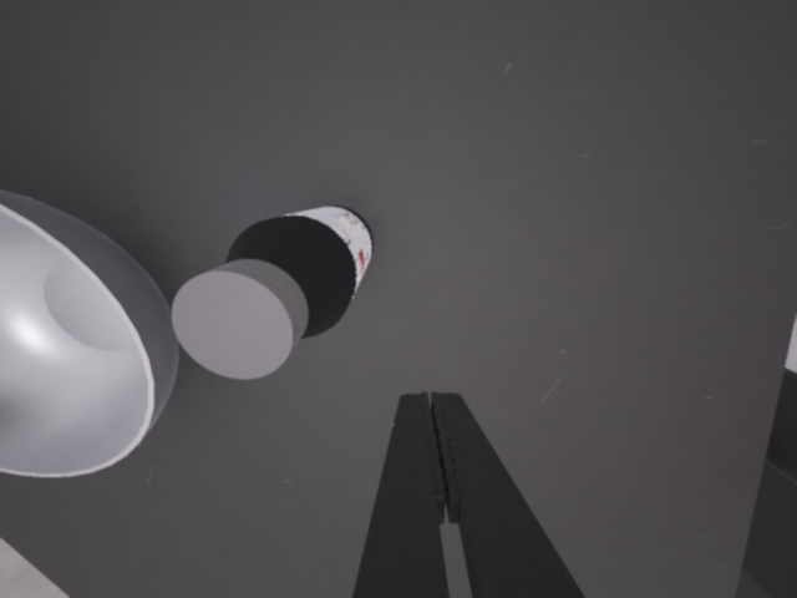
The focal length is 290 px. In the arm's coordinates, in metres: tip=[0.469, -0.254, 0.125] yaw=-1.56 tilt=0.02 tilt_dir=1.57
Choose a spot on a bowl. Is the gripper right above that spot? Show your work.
Bowl: at (75, 344)
Going straight down, the gripper lands at: (414, 288)
Gap right in the image ≈ -0.254 m
Gap up in the image ≈ -0.038 m
Image right, in the arm's axes = (cos(yaw), sin(yaw)) = (cos(-1.56), sin(-1.56)) = (0.011, -1.000)
Image up, in the arm's axes = (-sin(yaw), cos(yaw)) = (1.000, 0.011)
Move = gap right · image right + gap up · image up = -0.254 · (0.011, -1.000) + (-0.038) · (1.000, 0.011) = (-0.041, 0.254) m
Goal = tip + move = (0.469, -0.254) + (-0.041, 0.254) = (0.428, 0.000) m
Distance to move = √((-0.041)² + 0.254²) = 0.257 m
Lined up (within 0.02 m)? 0.257 ≥ 0.02, so no
